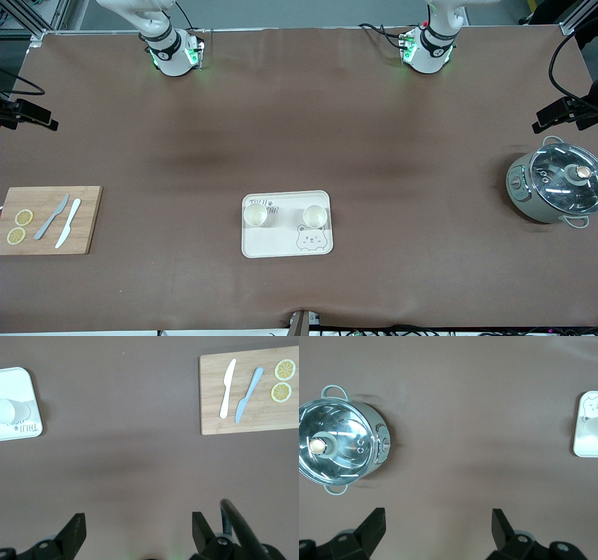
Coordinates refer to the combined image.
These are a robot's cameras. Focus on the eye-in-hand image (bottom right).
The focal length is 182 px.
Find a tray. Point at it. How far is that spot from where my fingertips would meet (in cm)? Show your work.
Where the fingertips would meet: at (438, 518), depth ≈ 16.4 cm
Tray: at (579, 445), depth ≈ 62.1 cm
Forward = object depth − fingertip depth = 62.1 − 16.4 = 45.7 cm
Right of the fingertips ≈ 45.9 cm
Down from the fingertips ≈ -7.8 cm
Total distance = √(forward² + right² + down²) = √(45.7² + 45.9² + (-7.8)²) = 65.2 cm
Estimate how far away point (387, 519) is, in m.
0.669
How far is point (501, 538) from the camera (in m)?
0.124
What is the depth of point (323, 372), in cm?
58.7
